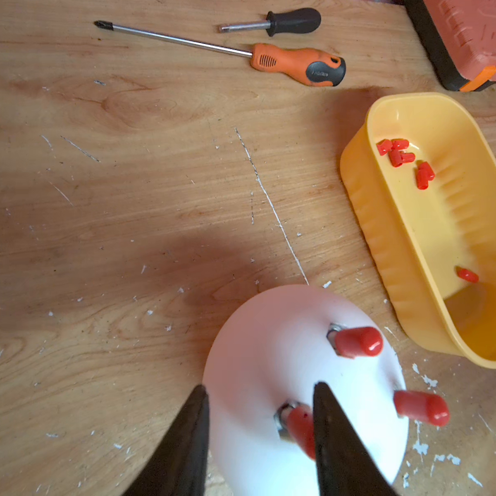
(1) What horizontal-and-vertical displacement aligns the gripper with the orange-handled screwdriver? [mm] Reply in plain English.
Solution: 56mm to the right and 109mm up to line up with the orange-handled screwdriver.
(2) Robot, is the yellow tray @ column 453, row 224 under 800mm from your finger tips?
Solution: Yes.
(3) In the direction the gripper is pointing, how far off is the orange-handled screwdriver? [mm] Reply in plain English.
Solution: 290mm along the approach axis.
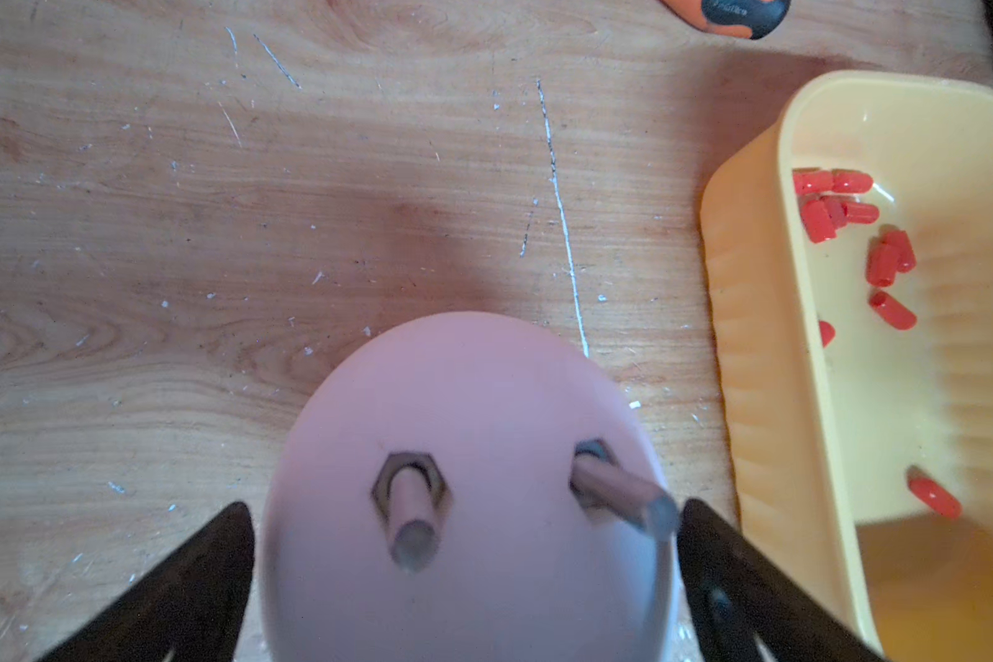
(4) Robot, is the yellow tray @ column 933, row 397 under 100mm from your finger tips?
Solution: No.
